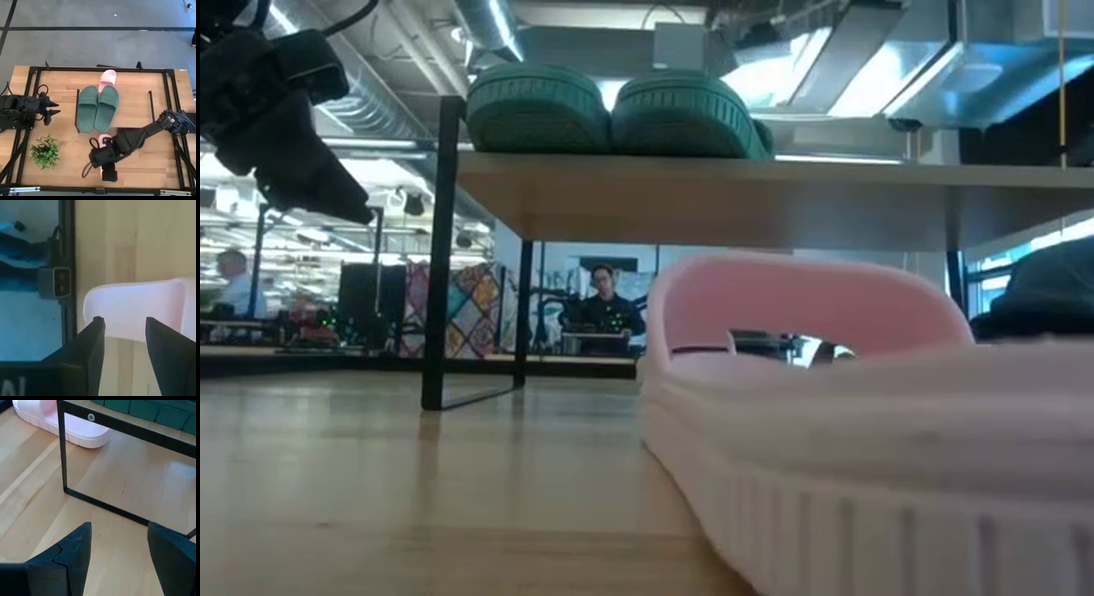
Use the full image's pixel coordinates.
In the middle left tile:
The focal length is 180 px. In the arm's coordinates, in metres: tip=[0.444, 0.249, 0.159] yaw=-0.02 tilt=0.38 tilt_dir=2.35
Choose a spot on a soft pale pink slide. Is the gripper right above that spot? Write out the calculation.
Soft pale pink slide: pixel (182, 311)
Where the gripper would land: (146, 300)
Gap right in the picture ~ 0.050 m
Gap up in the picture ~ -0.013 m
Picture right, in the arm's axes = (cos(yaw), sin(yaw)) = (cos(-0.02), sin(-0.02)) = (1.000, -0.020)
Picture up, in the arm's axes = (-sin(yaw), cos(yaw)) = (0.020, 1.000)
Move = gap right * picture right + gap up * picture up = 0.050 * (1.000, -0.020) + (-0.013) * (0.020, 1.000) = (0.050, -0.014) m
Goal = tip + move = (0.444, 0.249) + (0.050, -0.014) = (0.494, 0.235) m
Distance to move = sqrt(0.050**2 + (-0.014)**2) = 0.052 m
Lined up (within 0.02 m)? 0.052 >= 0.02, so no
